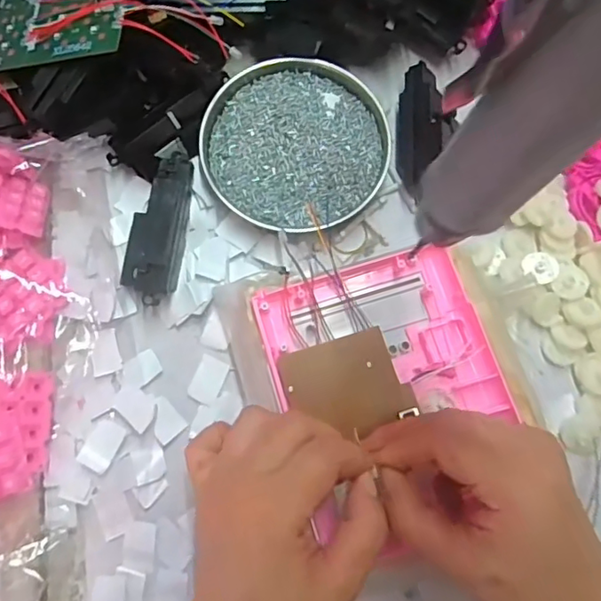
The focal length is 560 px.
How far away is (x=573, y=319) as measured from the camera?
39.8cm

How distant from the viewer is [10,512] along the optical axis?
1.226 ft

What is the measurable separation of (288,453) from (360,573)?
0.061 m

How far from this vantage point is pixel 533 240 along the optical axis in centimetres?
41.7

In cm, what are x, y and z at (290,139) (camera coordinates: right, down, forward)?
(-0.7, -11.9, 40.5)

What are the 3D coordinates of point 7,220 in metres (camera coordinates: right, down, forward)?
(-0.197, -0.054, 0.366)

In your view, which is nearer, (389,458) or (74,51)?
(389,458)

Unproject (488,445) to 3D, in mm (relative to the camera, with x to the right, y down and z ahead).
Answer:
(86, 65, 276)

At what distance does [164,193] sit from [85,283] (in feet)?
0.287

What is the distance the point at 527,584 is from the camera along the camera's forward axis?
0.879ft

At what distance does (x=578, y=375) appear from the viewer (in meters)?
0.401

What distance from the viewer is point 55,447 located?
0.379m

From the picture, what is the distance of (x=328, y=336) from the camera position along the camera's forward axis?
0.367m

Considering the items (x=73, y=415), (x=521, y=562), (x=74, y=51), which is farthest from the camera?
(x=73, y=415)

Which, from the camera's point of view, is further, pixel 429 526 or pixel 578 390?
pixel 578 390

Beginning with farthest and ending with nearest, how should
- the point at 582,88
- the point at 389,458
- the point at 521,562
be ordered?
the point at 389,458
the point at 521,562
the point at 582,88

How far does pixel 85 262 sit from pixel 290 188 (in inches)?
6.26

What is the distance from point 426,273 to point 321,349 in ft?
0.281

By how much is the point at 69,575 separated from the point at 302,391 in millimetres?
187

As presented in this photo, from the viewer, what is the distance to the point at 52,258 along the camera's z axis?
0.397 metres

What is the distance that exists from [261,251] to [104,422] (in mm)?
155

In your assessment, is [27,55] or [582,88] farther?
[27,55]

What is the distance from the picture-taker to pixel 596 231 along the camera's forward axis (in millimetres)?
405
